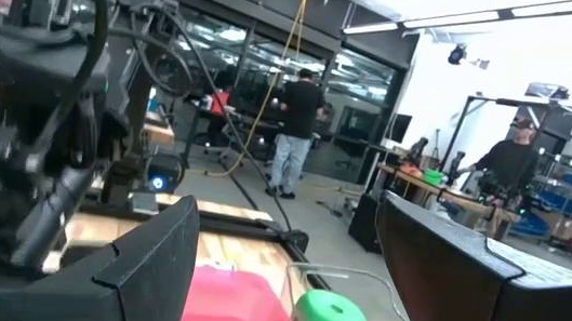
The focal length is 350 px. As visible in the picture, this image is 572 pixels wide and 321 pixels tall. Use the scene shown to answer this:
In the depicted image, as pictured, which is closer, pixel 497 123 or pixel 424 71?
pixel 497 123

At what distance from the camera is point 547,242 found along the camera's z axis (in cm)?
489.8

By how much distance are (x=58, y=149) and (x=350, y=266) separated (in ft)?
9.928

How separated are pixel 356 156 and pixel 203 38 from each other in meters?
2.968

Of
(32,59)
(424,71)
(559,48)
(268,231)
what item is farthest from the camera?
(424,71)

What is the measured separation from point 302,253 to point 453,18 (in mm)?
3701

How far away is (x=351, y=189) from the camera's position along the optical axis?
571.8 cm

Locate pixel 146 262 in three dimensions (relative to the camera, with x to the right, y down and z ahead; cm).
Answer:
(-2.7, 2.0, 6.7)

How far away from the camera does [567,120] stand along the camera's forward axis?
171.83 inches

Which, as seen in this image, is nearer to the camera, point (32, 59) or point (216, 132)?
point (32, 59)

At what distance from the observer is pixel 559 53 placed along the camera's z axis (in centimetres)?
423.5

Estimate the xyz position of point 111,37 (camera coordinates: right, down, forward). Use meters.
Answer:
(-0.176, -0.125, 0.340)

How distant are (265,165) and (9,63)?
192.66 inches

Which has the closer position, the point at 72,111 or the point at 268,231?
the point at 72,111

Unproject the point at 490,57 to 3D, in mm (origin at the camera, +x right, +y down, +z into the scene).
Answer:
(2714, -1371, 4820)

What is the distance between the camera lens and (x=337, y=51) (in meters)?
5.149

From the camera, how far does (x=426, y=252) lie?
87mm

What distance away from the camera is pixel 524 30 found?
4378 mm

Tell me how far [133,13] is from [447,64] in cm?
566.8

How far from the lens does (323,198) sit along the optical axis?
4891 mm

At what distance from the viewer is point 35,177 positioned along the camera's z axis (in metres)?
0.177

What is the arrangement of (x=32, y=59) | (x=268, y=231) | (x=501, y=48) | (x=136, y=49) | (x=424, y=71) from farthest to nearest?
1. (x=424, y=71)
2. (x=501, y=48)
3. (x=268, y=231)
4. (x=136, y=49)
5. (x=32, y=59)

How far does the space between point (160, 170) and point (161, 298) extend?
2.330m
